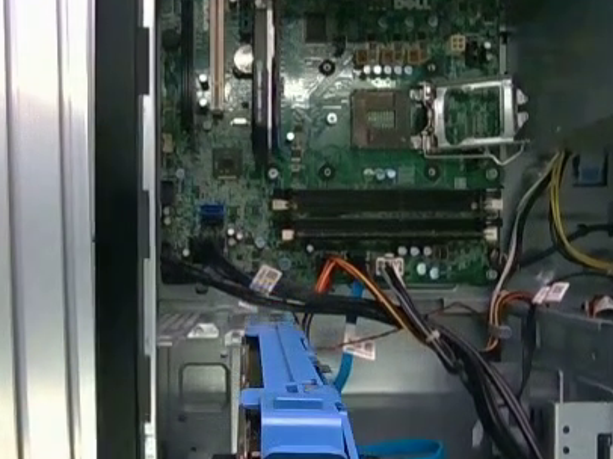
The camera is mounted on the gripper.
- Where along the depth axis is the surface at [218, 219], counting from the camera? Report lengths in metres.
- Around 0.420 m
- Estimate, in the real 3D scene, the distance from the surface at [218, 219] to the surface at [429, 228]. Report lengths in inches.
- Around 5.9 in
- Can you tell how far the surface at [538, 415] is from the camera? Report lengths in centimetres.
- Around 40.2 cm
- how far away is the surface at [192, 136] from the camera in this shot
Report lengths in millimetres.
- Around 423 mm
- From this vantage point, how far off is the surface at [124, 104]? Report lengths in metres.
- Around 0.268 m
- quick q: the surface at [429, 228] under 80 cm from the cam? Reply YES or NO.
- YES
